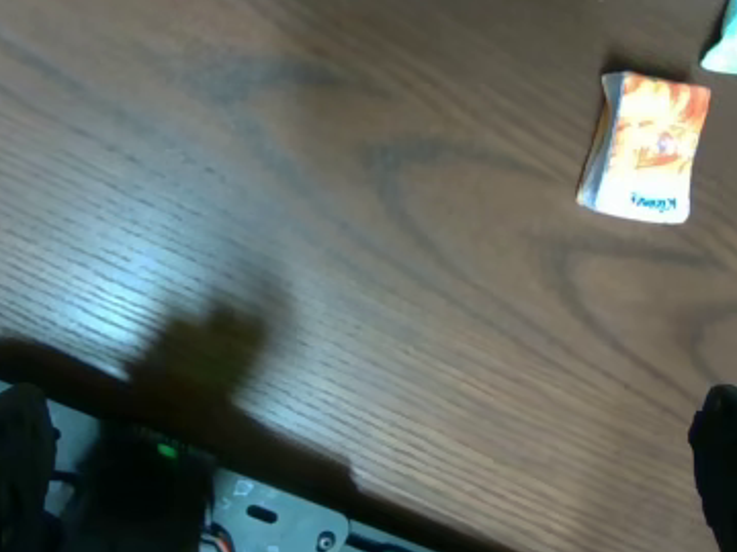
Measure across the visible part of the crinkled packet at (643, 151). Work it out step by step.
Real size ≈ 7.0 cm
Endpoints: (630, 217), (658, 81)
Size in the image = √((658 - 630)² + (217 - 81)²) = 139 px
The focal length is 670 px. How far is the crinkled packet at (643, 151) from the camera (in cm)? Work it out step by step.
Distance from the camera = focal length · real size / size in the image = 670 · 7.0 / 139 = 33.7 cm
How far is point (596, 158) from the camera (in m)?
0.36
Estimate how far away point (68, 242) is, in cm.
32.8
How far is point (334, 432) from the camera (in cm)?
35.5
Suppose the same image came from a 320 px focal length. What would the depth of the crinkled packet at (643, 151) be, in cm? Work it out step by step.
Distance from the camera = focal length · real size / size in the image = 320 · 7.0 / 139 = 16.1 cm
